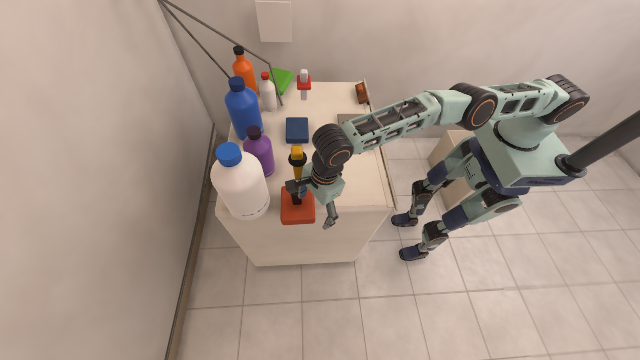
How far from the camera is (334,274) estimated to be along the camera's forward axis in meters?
1.57

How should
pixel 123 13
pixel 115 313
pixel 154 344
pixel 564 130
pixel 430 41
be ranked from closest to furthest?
pixel 115 313 < pixel 123 13 < pixel 154 344 < pixel 430 41 < pixel 564 130

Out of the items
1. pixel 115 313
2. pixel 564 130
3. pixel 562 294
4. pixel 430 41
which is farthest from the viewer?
pixel 564 130

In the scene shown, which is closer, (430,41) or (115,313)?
(115,313)

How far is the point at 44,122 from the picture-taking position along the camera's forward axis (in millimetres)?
665

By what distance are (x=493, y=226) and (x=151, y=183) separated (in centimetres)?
226.4

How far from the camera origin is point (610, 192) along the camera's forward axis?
2050mm

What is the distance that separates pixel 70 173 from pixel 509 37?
2.28m

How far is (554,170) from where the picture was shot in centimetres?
74.0

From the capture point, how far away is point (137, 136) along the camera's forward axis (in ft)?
3.43

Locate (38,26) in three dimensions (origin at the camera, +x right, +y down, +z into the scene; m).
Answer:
(-0.776, -0.423, 0.655)

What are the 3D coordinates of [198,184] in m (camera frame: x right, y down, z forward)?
(-0.846, 0.031, 1.654)

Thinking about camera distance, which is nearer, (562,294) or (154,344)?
(154,344)

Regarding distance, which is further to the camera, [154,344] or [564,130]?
[564,130]

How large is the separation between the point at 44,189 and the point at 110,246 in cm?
31.4

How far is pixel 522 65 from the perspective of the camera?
5.470ft

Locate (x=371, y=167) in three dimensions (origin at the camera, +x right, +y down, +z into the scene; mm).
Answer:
(215, -52, 994)

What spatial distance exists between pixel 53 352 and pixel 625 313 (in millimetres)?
2897

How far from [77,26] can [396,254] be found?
6.209 ft

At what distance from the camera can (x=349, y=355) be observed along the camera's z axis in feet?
4.41

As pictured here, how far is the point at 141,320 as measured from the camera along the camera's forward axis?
1.04 meters

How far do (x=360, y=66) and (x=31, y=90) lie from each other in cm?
151.2

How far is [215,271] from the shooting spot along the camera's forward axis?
5.045 ft
